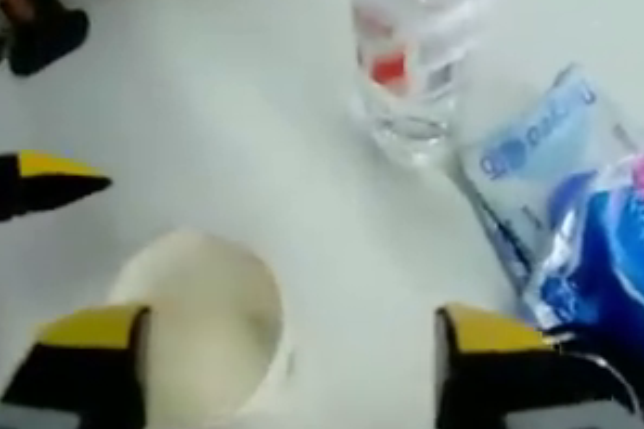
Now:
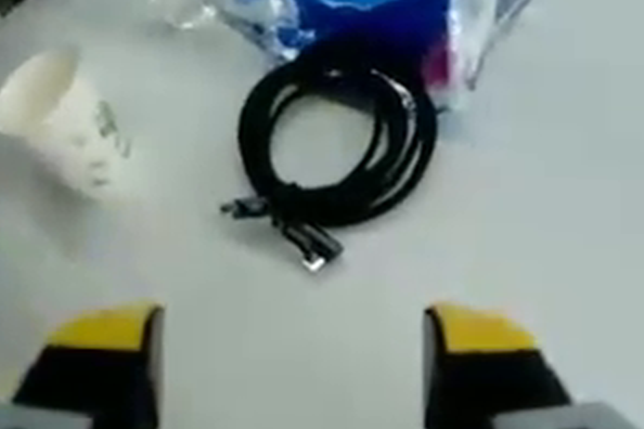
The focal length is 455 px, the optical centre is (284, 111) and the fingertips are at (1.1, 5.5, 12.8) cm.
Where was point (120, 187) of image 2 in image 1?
[270, 416]
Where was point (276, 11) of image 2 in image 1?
[555, 255]
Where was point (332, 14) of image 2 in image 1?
[622, 299]
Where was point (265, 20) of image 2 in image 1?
[527, 238]
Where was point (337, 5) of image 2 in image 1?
[633, 294]
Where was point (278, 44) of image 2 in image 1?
[536, 295]
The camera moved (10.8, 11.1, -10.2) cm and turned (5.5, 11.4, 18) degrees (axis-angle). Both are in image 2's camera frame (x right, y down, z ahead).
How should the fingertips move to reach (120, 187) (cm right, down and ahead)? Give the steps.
Match in image 1: (270, 416)
Lens distortion: too large to triangulate
Depth ~ 26.6 cm
Right of the camera ~ -10.2 cm
Down from the camera ~ 4.7 cm
From the fingertips = (right, down, depth) - fingertips = (-10.2, 4.7, 26.6) - (1.1, 5.5, 12.8) = (-11.3, -0.8, 13.8) cm
Would the fingertips close on that exact spot? no
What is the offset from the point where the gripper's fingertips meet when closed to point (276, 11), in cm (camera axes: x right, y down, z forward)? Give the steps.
Match in image 1: (555, 255)
Lens distortion: too large to triangulate
Depth ~ 28.8 cm
Right of the camera = (x - centre x) * depth / focal length = (276 - 284) * 28.8 / 455 = -0.5 cm
Down from the camera = (y - centre y) * depth / focal length = (11 - 111) * 28.8 / 455 = -6.3 cm
From the fingertips = (right, down, depth) - fingertips = (-0.5, -6.3, 28.8) - (1.1, 5.5, 12.8) = (-1.6, -11.8, 16.0) cm
Would the fingertips close on that exact spot? no
